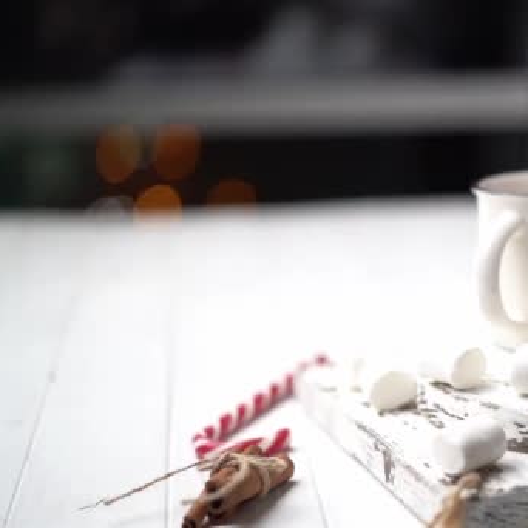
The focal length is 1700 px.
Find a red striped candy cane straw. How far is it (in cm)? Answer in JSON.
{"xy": [250, 412], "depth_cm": 83.7}
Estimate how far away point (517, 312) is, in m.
0.810
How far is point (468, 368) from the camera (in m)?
0.770
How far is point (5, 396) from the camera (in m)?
0.871
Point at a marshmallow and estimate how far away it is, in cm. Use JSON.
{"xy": [468, 445], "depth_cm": 69.9}
